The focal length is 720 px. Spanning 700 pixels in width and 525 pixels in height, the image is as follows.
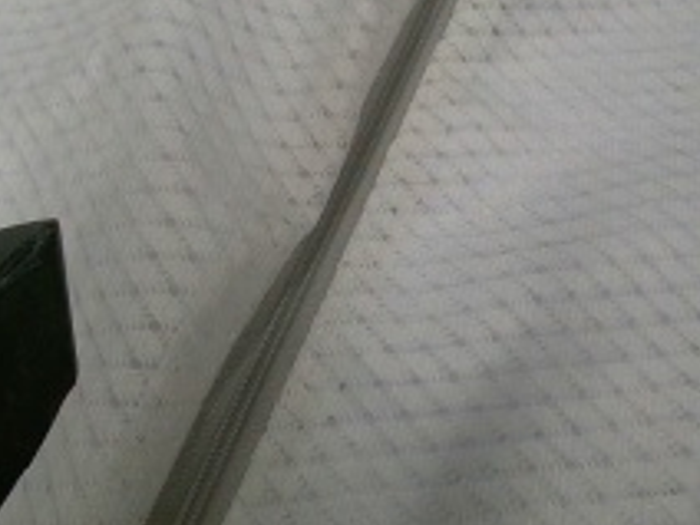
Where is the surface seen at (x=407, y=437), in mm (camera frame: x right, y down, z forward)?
(11, 34, 139)

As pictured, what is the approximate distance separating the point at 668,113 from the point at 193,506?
0.449 feet

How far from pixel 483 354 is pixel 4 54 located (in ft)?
0.421

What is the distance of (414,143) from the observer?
0.161m

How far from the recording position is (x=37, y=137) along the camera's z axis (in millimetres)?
156

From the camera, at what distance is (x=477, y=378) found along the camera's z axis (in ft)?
0.472

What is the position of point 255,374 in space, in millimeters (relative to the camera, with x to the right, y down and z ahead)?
(-19, 22, 141)

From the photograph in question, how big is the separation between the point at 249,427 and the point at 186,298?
0.094 feet

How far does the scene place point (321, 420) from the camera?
13.8 centimetres

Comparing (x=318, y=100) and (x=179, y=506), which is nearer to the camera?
(x=179, y=506)

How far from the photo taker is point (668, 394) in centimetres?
14.7

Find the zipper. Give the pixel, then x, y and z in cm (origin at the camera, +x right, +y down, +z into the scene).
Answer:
(341, 212), at (-0.2, -1.1, 15.6)

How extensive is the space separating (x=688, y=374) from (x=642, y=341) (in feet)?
0.037

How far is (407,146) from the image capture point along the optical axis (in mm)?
161

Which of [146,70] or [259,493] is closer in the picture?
[259,493]

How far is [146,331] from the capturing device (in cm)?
14.2

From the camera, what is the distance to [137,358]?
14.1 cm
